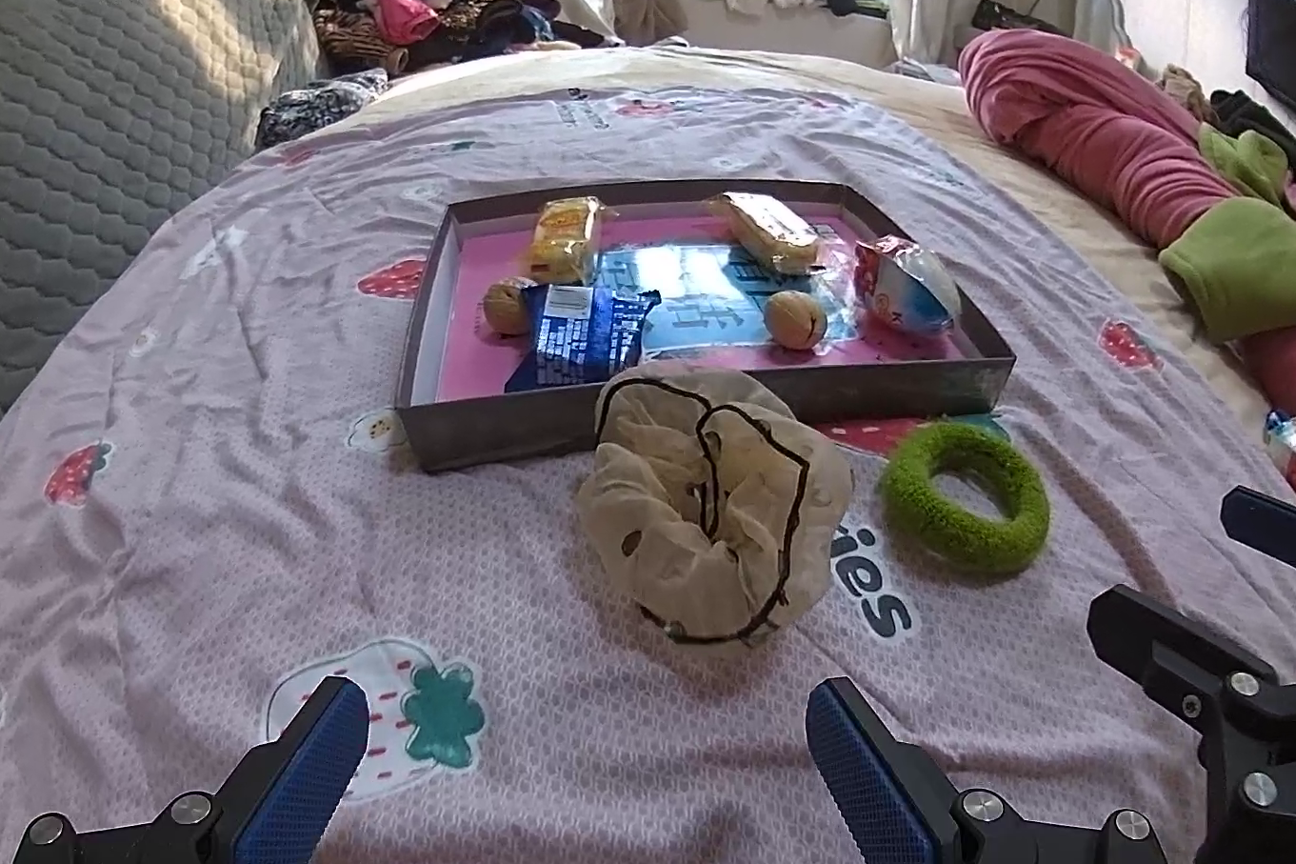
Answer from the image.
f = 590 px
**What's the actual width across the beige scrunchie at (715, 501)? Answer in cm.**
8 cm

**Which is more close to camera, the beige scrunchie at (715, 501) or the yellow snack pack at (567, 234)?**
the beige scrunchie

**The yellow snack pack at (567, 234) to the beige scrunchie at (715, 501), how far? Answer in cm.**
22 cm

